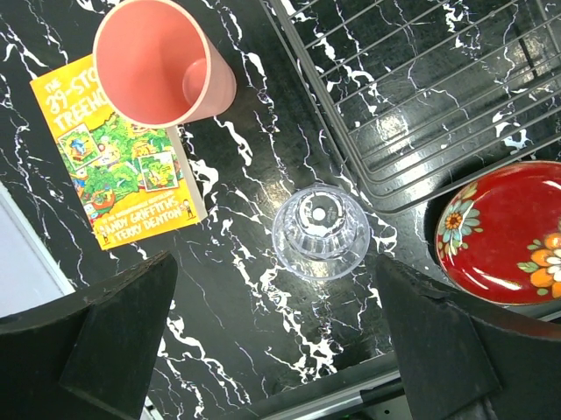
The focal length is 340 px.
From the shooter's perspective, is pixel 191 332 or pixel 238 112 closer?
pixel 238 112

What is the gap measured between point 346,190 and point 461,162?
0.12 meters

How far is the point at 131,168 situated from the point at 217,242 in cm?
12.6

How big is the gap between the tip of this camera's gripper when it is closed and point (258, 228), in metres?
0.24

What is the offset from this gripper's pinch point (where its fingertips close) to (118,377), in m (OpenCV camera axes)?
(-0.044, 0.027, -0.055)

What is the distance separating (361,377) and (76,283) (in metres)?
0.39

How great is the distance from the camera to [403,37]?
0.33m

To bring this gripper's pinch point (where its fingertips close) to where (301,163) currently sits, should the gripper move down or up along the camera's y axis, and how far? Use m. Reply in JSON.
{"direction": "up", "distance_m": 0.073}

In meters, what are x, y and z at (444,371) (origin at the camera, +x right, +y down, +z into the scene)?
(0.042, 0.041, 0.088)

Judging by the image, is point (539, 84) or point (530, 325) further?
point (539, 84)

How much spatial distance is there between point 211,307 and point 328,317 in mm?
144

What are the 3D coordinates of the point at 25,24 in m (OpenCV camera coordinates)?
(-0.279, -0.206, 0.369)

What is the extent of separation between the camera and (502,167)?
33.1cm

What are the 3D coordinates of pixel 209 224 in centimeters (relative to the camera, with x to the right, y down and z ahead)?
(-8.4, 1.3, 39.8)

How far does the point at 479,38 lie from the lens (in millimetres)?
321

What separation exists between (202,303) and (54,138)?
0.25 meters

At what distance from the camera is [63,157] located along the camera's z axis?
1.233ft

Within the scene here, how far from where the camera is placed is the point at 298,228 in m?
0.38

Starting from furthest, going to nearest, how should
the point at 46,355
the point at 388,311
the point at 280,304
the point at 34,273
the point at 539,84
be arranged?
the point at 34,273 > the point at 280,304 > the point at 539,84 > the point at 388,311 > the point at 46,355

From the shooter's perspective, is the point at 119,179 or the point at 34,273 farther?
the point at 34,273

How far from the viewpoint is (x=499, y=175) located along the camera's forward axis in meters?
0.33

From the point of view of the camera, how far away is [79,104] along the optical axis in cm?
35.8

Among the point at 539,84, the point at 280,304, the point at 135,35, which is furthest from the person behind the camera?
the point at 280,304

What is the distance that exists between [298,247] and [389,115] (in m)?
0.17

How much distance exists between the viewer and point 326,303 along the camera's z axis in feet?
1.33

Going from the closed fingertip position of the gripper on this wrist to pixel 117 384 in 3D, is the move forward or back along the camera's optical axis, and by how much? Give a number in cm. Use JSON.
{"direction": "back", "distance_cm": 5.5}

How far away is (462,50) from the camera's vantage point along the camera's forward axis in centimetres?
32.5
